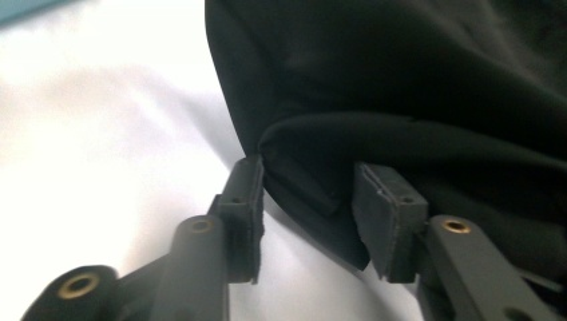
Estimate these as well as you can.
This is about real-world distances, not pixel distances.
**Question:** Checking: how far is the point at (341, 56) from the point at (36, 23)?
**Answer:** 22 centimetres

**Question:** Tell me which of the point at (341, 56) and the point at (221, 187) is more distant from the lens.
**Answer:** the point at (221, 187)

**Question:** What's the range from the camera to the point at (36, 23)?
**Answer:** 19 centimetres

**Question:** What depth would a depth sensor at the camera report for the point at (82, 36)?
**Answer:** 19 centimetres

